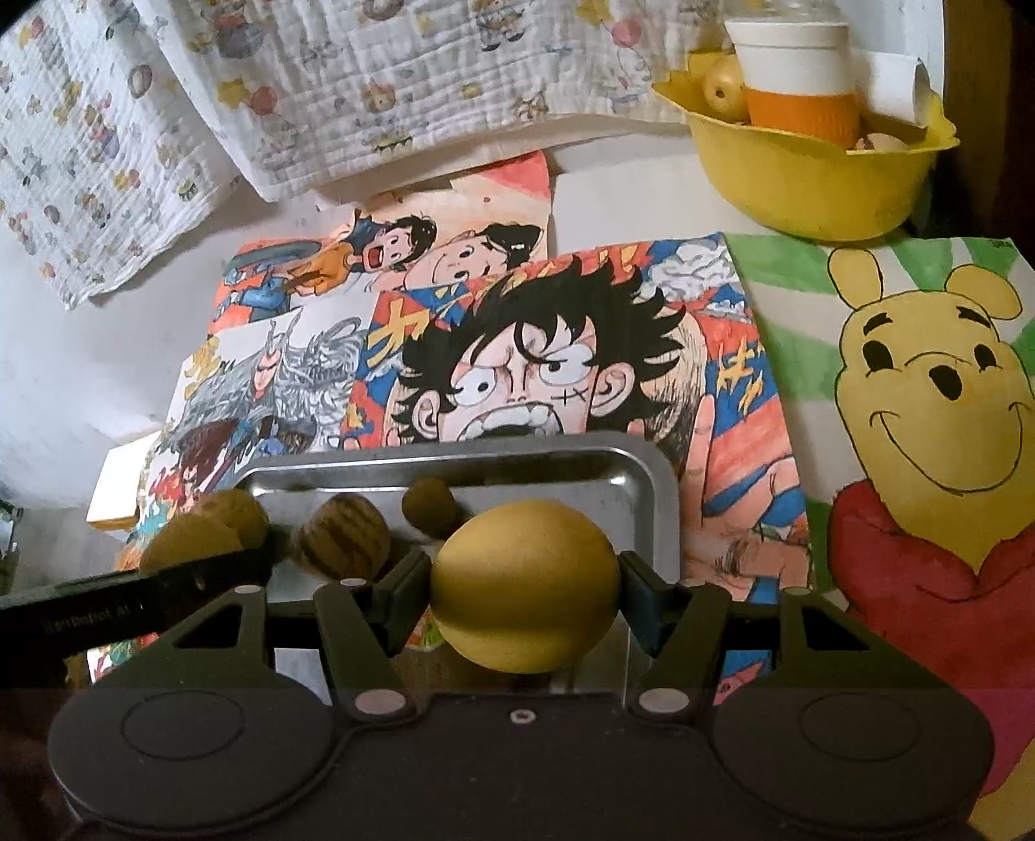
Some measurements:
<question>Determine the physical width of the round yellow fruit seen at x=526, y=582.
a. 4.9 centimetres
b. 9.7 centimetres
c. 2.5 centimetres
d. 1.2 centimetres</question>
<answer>a</answer>
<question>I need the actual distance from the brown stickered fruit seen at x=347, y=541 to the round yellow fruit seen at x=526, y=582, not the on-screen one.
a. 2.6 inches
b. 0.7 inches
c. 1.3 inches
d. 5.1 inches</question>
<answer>d</answer>
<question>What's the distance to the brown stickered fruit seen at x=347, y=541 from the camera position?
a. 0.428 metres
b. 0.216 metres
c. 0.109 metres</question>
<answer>b</answer>
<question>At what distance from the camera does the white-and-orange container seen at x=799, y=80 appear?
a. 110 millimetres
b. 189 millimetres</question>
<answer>b</answer>
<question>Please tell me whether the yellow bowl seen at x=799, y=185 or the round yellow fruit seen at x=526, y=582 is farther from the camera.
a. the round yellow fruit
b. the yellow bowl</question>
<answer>b</answer>
